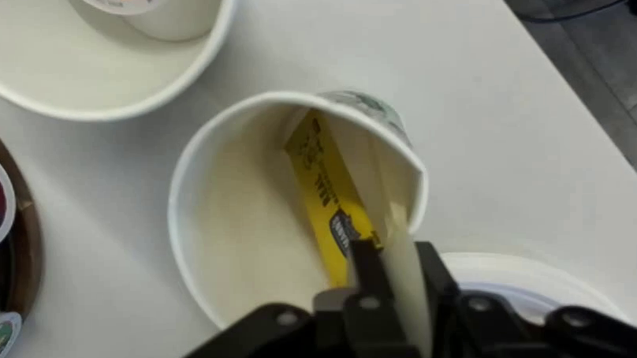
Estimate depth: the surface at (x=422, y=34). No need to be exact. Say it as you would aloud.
Twenty-seven centimetres

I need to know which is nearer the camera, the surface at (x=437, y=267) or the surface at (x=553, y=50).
The surface at (x=437, y=267)

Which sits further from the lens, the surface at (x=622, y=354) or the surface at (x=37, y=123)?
The surface at (x=37, y=123)

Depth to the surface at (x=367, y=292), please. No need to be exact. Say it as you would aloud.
Fourteen centimetres

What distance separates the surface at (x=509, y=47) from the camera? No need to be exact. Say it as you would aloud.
Twenty-seven centimetres

